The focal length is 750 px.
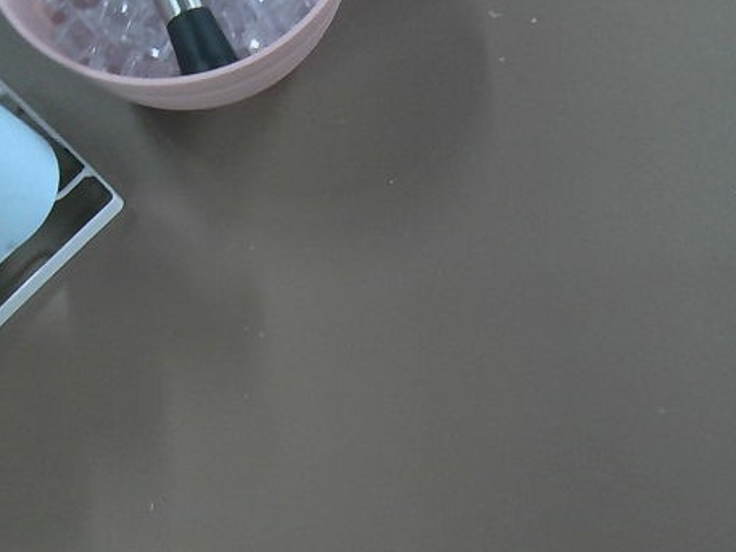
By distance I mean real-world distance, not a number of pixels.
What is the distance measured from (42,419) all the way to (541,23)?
37.8 cm

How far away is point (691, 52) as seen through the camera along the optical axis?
46.1 cm

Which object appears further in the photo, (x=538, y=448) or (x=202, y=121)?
(x=202, y=121)

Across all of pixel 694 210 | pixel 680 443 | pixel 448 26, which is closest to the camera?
pixel 680 443

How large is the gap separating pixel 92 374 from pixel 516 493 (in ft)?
0.807

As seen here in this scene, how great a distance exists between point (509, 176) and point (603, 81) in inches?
3.28

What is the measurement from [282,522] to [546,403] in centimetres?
15.9

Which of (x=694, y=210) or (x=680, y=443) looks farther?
(x=694, y=210)

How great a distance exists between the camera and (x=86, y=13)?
0.423m

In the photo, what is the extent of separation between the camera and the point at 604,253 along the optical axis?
43.4 centimetres

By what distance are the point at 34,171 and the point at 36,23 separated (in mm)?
104

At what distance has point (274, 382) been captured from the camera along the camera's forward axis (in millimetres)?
420

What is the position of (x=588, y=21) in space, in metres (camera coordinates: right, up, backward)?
(0.135, 0.156, -0.467)

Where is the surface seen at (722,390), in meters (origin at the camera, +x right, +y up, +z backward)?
(0.196, -0.063, -0.414)

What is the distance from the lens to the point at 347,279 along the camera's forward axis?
433 millimetres

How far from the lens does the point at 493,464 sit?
16.03 inches

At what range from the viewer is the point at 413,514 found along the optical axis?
402 mm

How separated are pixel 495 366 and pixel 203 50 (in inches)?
8.99

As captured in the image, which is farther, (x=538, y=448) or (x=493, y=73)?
(x=493, y=73)

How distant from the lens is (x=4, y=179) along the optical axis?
1.103 feet

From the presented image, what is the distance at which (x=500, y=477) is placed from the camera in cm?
40.5

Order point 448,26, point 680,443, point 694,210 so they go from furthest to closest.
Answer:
point 448,26 > point 694,210 > point 680,443

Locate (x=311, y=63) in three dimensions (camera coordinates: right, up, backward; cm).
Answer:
(-3.5, 13.0, -46.5)
